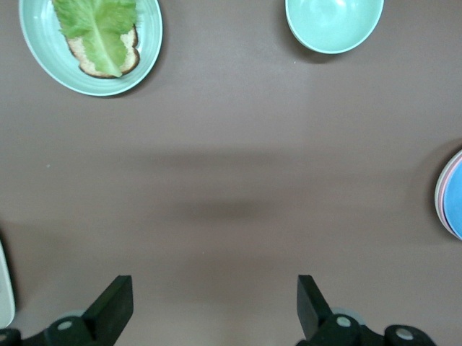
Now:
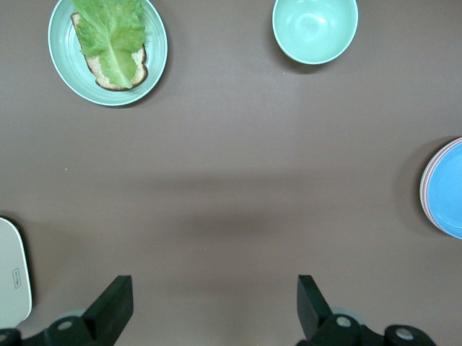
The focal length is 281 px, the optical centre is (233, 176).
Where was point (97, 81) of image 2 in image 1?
[80, 66]
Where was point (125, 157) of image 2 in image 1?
[114, 153]
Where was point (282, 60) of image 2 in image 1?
[293, 48]
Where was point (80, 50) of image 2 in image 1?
[59, 30]
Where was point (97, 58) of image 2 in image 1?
[80, 39]
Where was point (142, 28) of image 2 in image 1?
[133, 5]
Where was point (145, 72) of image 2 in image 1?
[137, 57]
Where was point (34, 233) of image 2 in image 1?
[14, 236]
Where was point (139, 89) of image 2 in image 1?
[130, 77]
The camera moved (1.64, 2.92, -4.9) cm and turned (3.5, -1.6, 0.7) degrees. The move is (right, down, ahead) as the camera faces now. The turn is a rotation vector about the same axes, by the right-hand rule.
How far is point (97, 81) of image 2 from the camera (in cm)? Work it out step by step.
Same point in image 1: (80, 66)
Lens distortion: small
Without the rotation = (80, 66) rotated by (-3.5, 1.6, -0.7) degrees = (92, 89)
Disparity in y = 89 - 81 = 8 px, too small to triangulate
Depth: about 48.1 cm
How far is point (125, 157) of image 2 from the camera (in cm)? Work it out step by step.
Same point in image 1: (114, 153)
Lens distortion: small
Without the rotation = (114, 153) rotated by (-3.5, 1.6, -0.7) degrees = (123, 172)
Disparity in y = 172 - 157 = 15 px
Pixels from centre = 172 - 176 = -4 px
Depth = (focal length * move down - pixels from centre * move ahead) / disparity = (281 * 2.92 - (-4) * (-4.9)) / 15 = (820.52 - 19.6) / 15 = 800.92 / 15 = 53.4 cm
